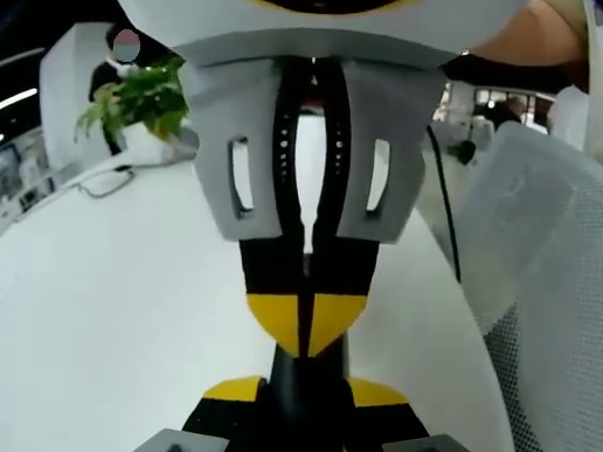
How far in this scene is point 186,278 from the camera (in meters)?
0.192

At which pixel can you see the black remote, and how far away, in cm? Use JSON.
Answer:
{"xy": [306, 428], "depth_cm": 7.9}

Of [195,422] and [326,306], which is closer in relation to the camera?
[195,422]

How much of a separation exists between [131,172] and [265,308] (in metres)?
0.676

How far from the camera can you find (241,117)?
0.226 feet

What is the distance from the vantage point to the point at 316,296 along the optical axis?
88mm

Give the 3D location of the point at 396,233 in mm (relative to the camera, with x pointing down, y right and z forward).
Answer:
(2, 33, 80)

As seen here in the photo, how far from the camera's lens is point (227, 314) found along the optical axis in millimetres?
159

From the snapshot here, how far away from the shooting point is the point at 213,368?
0.401ft

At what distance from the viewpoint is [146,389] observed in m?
0.103

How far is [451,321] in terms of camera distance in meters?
0.144

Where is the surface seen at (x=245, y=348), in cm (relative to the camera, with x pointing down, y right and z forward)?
(7.4, -3.5, 13.6)

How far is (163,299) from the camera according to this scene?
6.71 inches

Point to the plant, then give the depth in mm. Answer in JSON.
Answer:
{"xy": [137, 95], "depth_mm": 427}

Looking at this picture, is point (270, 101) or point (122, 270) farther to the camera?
point (122, 270)

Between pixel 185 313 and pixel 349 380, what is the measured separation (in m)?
0.127

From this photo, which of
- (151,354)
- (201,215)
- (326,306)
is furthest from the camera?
(201,215)

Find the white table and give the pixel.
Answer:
(97, 340)

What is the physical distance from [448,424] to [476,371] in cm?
4.3

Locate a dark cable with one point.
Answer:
(446, 200)
